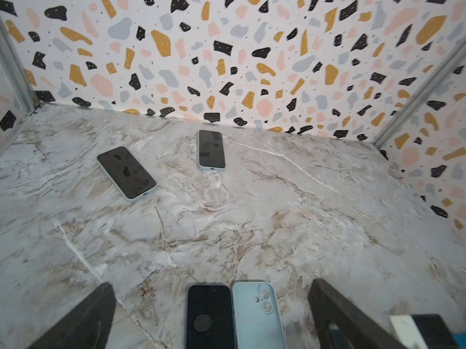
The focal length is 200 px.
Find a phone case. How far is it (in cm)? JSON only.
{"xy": [259, 332], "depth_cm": 30.6}
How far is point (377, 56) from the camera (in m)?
0.583
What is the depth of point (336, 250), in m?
0.427
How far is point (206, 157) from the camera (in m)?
0.522
